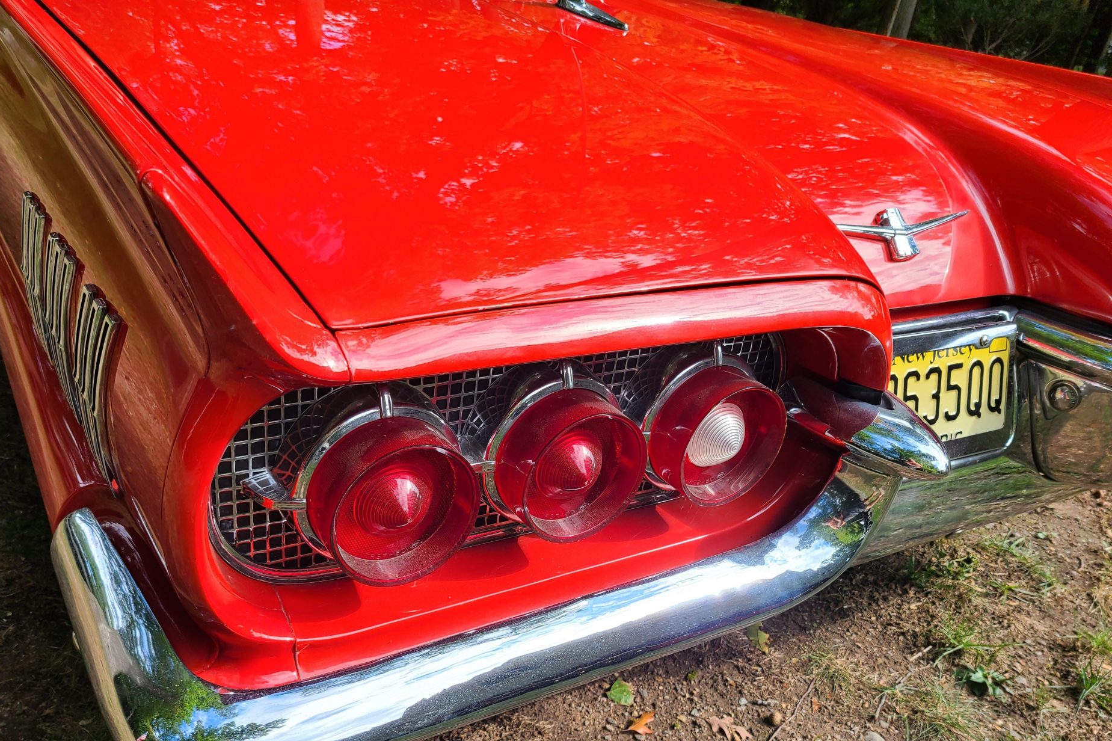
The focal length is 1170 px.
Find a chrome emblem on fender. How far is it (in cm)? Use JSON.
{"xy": [62, 320], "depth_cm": 130.9}
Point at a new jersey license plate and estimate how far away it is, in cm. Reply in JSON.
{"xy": [957, 386], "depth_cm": 150.0}
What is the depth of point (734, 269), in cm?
111.0
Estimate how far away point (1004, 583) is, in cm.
200.1
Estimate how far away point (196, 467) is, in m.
1.001
